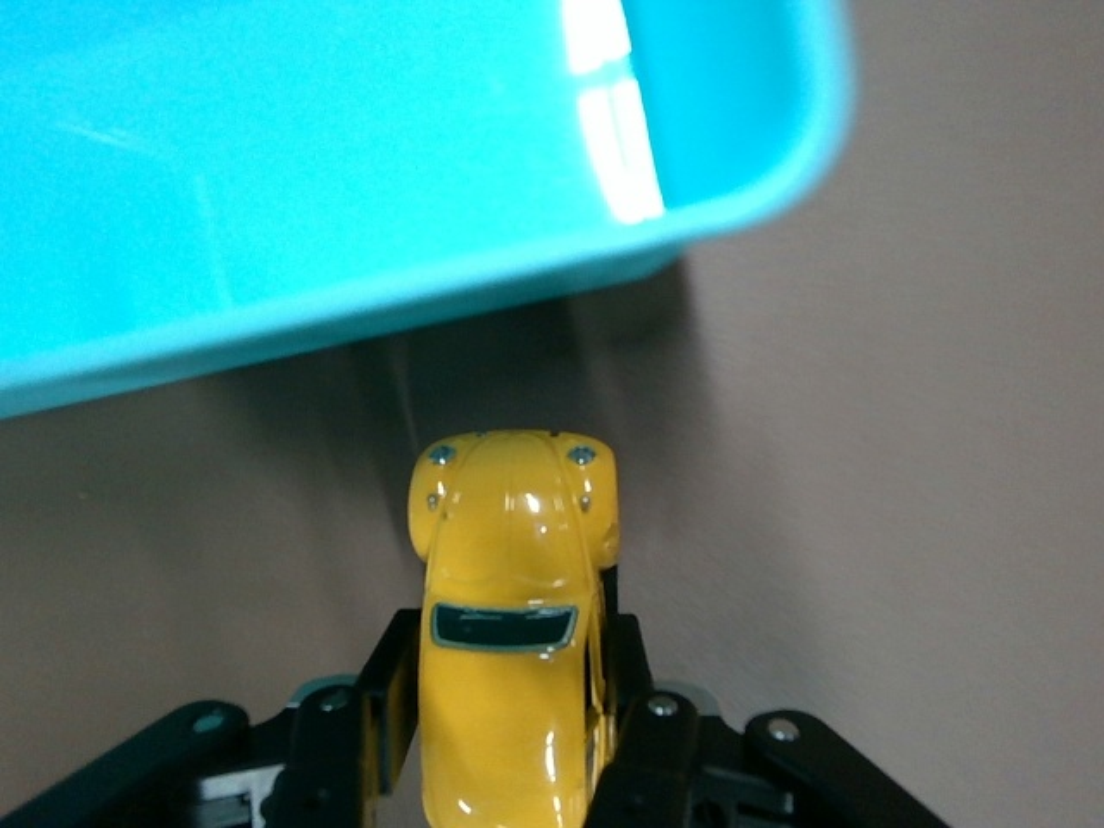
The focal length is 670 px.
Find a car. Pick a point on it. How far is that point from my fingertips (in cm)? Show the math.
Where the fingertips would meet: pixel (515, 674), depth: about 16.4 cm
Car: pixel (509, 656), depth: about 13.5 cm
Forward = object depth - fingertip depth = 13.5 - 16.4 = -2.9 cm
Right of the fingertips: about 0.1 cm
Down from the fingertips: about -1.5 cm
Total distance = sqrt(forward^2 + right^2 + down^2) = sqrt((-2.9)^2 + 0.1^2 + (-1.5)^2) = 3.3 cm
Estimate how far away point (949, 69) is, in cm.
16.7
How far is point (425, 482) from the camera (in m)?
0.152
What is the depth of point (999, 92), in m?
0.167
